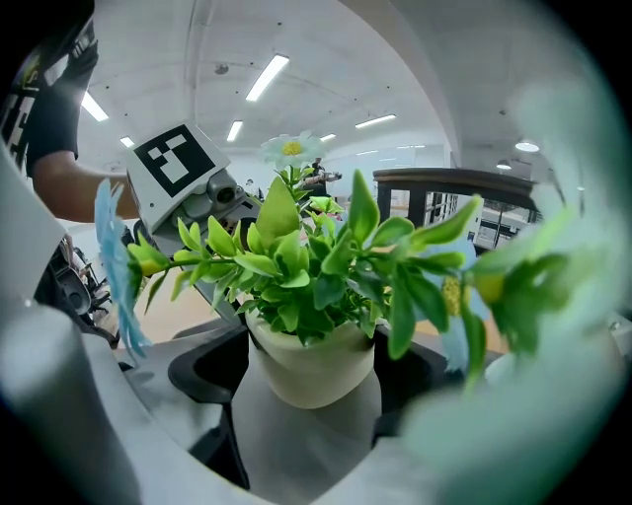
What is the distance between the camera and the point at x=394, y=155? [meters] Just the number.
3.87
From the camera's point of view, which is nearer: the point at x=425, y=137 or the point at x=402, y=187?
point at x=402, y=187
How far do you reckon the point at x=402, y=187 is from the point at x=255, y=176? [meters] Just the number.
5.83
At what distance from the camera does the point at x=435, y=154 appear? [meters] Just the number.
3.08
